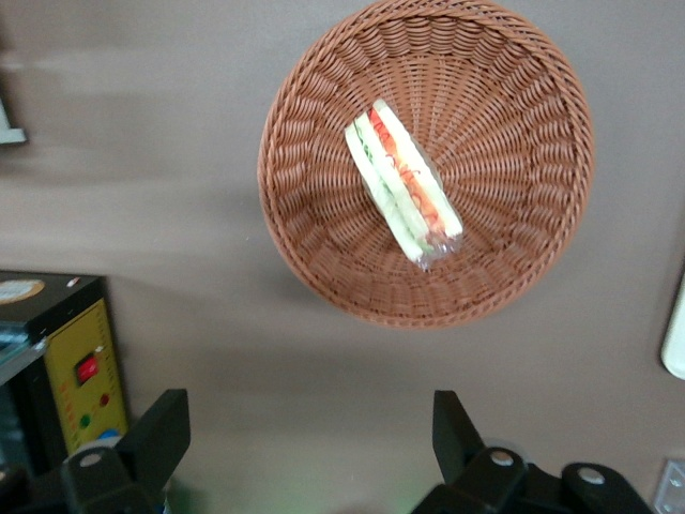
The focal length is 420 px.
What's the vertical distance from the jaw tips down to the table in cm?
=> 29.4
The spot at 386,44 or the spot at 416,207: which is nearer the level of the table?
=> spot at 386,44
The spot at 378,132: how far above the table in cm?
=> 5.3
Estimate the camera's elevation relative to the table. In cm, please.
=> 42.8
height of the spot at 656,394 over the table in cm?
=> 0.0
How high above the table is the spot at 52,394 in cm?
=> 11.4
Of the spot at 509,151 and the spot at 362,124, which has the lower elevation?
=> spot at 509,151
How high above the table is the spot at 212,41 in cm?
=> 0.0
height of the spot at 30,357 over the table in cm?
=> 12.7
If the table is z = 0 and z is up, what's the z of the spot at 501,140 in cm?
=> 1.6
